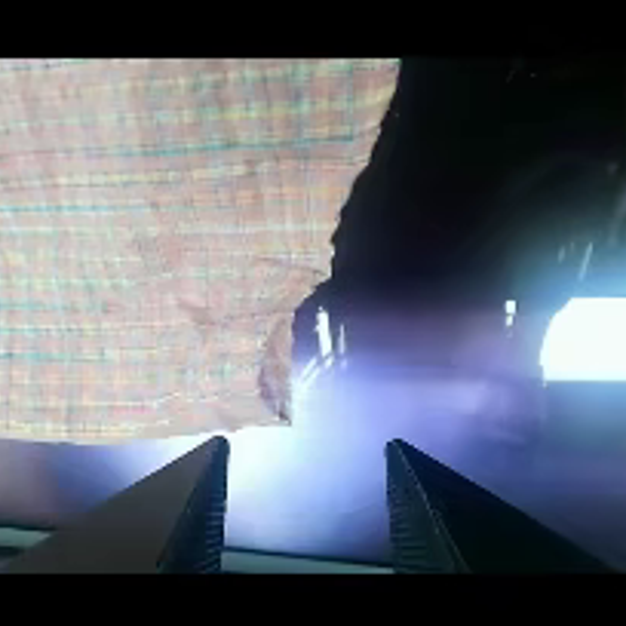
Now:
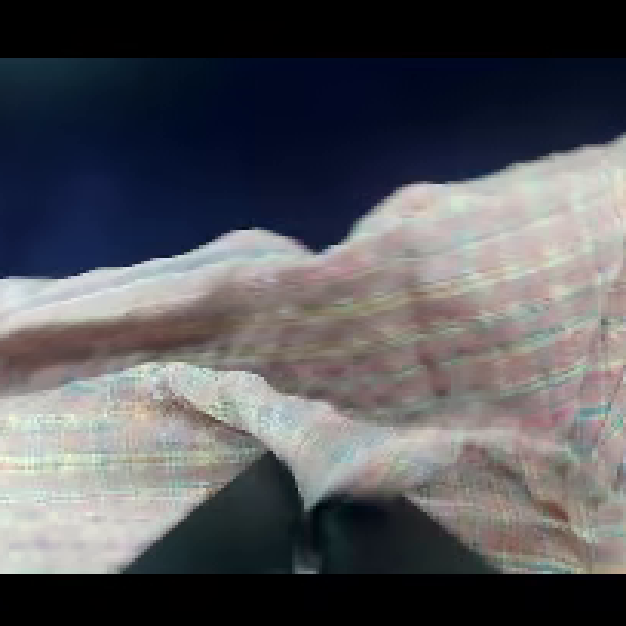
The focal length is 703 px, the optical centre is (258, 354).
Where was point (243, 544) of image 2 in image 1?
on the gripper
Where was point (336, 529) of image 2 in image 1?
on the gripper
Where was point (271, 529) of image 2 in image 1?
on the gripper
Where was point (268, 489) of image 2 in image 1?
on the gripper
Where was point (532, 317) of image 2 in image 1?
out of view
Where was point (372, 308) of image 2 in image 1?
out of view
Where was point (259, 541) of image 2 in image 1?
on the gripper
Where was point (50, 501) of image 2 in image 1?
out of view
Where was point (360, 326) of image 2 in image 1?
out of view
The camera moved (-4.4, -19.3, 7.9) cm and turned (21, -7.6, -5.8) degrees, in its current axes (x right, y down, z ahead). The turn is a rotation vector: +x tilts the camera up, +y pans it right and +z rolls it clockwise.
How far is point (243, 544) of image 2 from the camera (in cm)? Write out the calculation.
In image 1: it moves with the camera, so can't triangulate
Estimated depth ~ 11.0 cm
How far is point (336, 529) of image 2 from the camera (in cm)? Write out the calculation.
In image 1: it moves with the camera, so can't triangulate
Estimated depth ~ 11.9 cm
